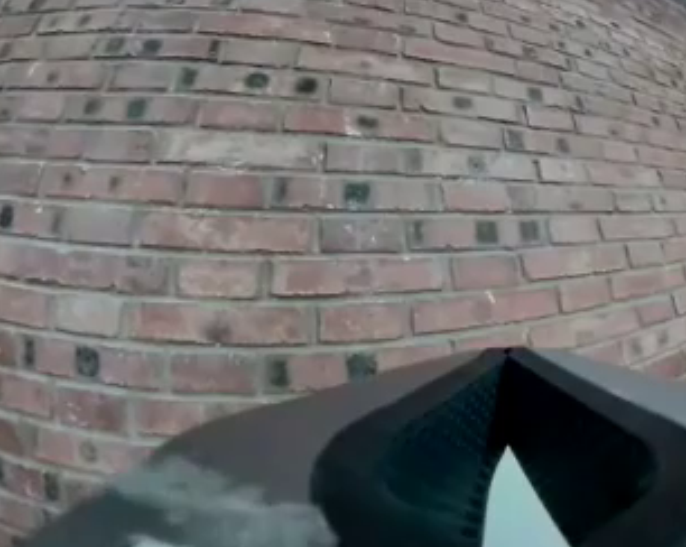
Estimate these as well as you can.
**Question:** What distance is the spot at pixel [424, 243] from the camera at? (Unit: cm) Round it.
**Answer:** Roughly 48 centimetres.

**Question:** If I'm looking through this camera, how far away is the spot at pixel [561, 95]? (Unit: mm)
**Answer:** Its depth is about 521 millimetres.

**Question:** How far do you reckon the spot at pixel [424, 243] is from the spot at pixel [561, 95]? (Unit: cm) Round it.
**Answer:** It's about 45 centimetres.

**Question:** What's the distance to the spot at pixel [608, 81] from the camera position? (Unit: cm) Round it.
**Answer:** Close to 53 centimetres.

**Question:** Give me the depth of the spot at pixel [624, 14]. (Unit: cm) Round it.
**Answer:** The camera is 57 centimetres from the spot at pixel [624, 14].

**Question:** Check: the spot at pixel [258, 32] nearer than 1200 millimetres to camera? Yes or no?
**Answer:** yes

